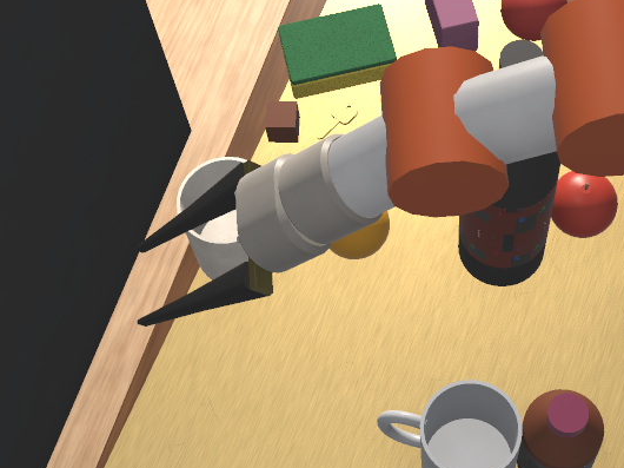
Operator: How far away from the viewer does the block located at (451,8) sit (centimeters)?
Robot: 115.5
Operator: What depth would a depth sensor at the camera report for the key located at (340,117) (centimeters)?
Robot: 117.0
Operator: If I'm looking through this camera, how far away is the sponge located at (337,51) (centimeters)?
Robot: 116.8
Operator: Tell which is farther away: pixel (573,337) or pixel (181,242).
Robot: pixel (181,242)
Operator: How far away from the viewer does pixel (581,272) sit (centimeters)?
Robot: 108.5
